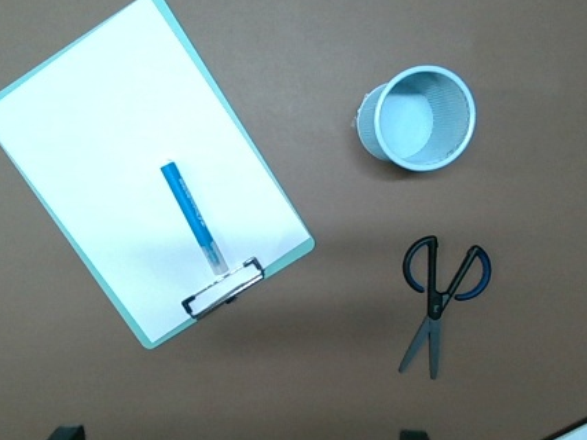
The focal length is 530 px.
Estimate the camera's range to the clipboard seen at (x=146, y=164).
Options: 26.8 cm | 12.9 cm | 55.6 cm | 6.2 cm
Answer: 55.6 cm
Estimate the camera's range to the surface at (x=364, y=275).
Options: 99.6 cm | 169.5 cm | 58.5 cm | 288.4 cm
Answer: 58.5 cm
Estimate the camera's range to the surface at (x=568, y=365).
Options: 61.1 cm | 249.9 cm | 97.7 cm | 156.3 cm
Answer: 61.1 cm
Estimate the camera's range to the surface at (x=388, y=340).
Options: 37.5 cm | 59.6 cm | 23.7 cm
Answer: 59.6 cm
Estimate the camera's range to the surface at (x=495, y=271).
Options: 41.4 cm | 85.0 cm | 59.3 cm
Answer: 59.3 cm
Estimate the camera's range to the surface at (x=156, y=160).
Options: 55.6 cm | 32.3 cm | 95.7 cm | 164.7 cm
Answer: 55.6 cm
